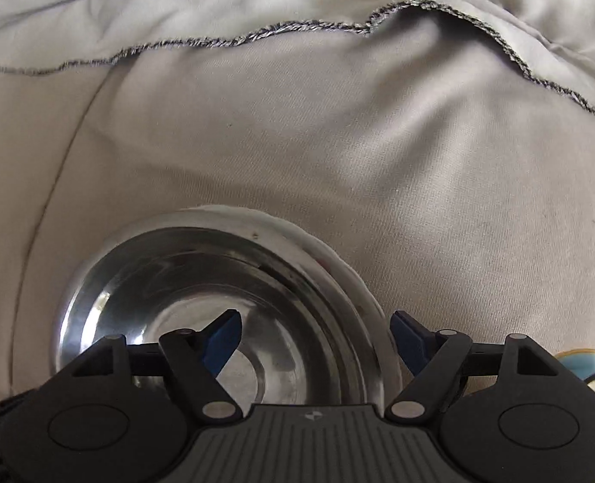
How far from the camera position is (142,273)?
136mm

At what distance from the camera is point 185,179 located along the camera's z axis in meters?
0.202

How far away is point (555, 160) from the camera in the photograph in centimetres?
18.9

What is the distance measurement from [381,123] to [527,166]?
11.8cm

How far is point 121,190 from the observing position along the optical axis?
20.9 centimetres

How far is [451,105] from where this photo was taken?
201 mm

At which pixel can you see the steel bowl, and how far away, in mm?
(181, 277), 140 mm

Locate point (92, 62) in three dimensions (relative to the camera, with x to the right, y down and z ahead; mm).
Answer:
(-224, -191, 253)

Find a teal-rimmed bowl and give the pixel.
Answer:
[585, 359]

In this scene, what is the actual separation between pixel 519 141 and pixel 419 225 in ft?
0.385

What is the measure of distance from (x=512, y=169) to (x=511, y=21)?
0.604ft

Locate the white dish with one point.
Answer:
(353,277)

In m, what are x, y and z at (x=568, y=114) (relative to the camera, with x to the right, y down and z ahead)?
(0.246, -0.118, 0.198)

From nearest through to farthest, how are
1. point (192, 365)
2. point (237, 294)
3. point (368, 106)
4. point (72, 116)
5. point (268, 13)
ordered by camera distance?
point (192, 365), point (237, 294), point (368, 106), point (268, 13), point (72, 116)

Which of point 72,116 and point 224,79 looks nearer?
point 224,79

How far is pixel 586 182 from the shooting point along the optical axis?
7.22 inches

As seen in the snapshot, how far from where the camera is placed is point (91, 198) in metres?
0.216

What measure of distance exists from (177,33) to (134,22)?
0.067 meters

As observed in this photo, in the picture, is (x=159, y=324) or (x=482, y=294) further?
(x=482, y=294)

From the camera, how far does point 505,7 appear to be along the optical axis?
21.3cm
